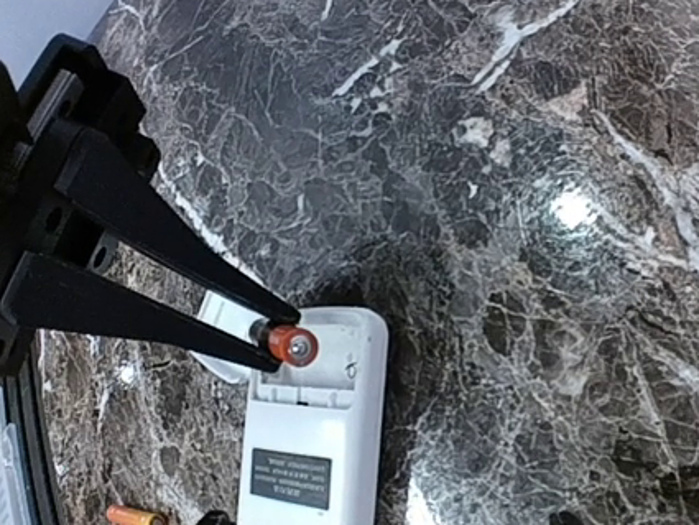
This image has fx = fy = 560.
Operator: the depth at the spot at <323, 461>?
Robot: 17 cm
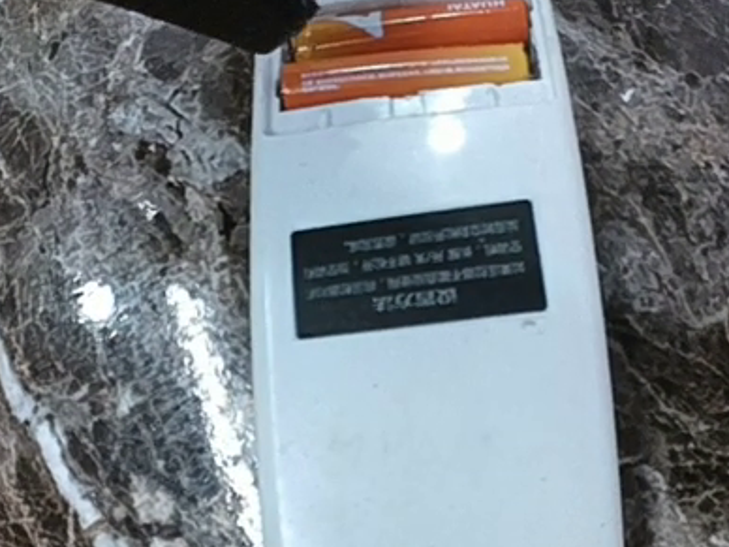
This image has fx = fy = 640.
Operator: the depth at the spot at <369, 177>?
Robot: 10 cm
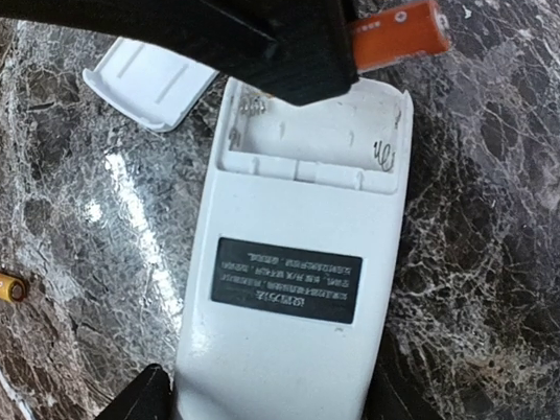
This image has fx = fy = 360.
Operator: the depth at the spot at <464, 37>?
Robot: 11 cm
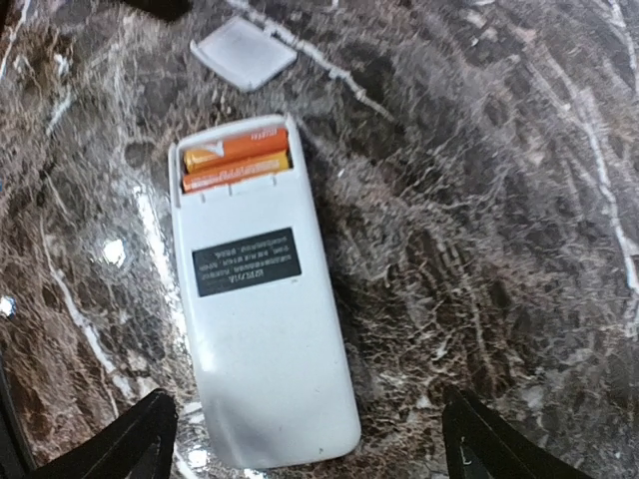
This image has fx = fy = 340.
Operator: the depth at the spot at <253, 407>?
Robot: 10 cm
